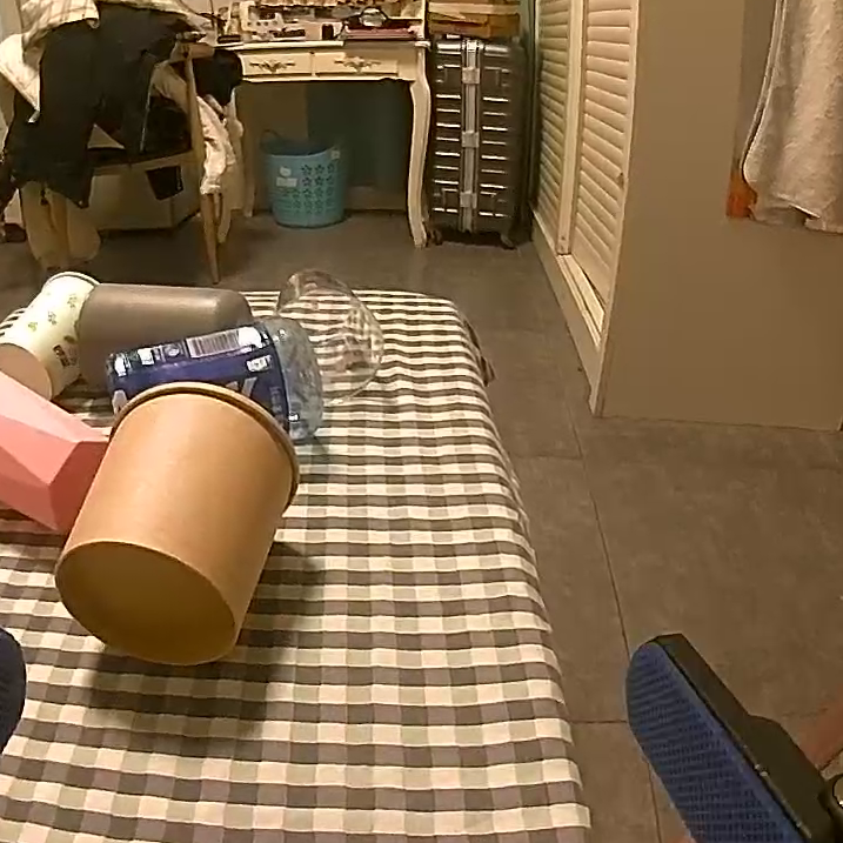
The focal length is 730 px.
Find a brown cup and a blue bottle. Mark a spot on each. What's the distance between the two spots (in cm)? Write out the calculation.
Brown cup: pixel (195, 486), depth ≈ 26.4 cm
Blue bottle: pixel (267, 359), depth ≈ 37.5 cm
Difference in the image plane ≈ 5.9 cm
Depth difference = 37.5 − 26.4 = 11.1 cm
Straight-line distance = √(difference in the image plane² + depth difference²) = √(5.9² + 11.1²) = 12.6 cm
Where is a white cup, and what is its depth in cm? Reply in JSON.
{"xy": [38, 353], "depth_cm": 43.2}
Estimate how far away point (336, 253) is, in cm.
238.5
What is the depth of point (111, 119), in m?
1.597
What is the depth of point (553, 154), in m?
2.131
